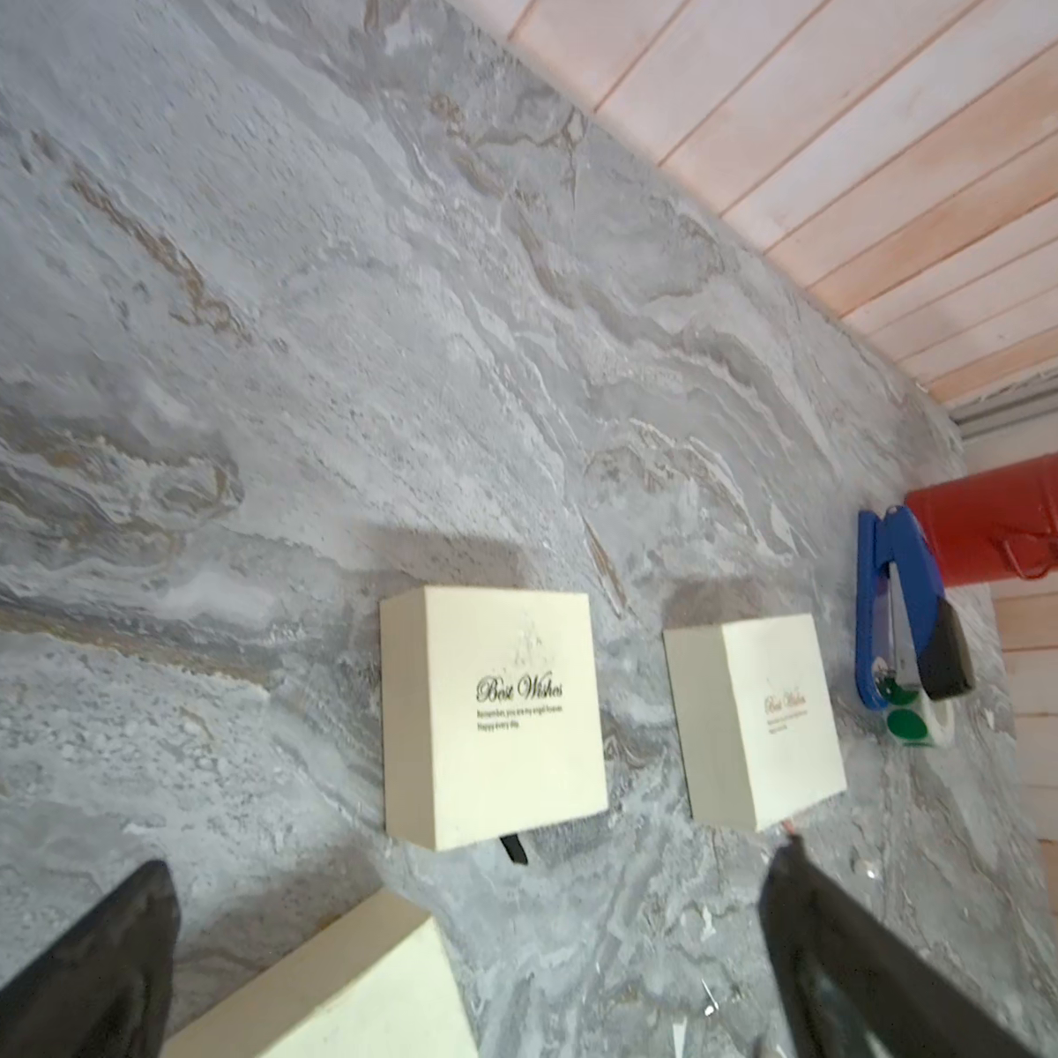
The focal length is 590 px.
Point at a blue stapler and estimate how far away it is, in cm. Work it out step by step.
Pixel: (910, 641)
Endpoints: (889, 509), (916, 698)
Span in the image = √((916 − 889)² + (698 − 509)²) = 191 px
True span ≈ 13.6 cm
Distance from the camera = focal length × true span / span in the image = 590 × 13.6 / 191 = 42.0 cm
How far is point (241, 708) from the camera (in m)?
0.193
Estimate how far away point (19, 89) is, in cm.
19.4
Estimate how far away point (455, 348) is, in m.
0.276
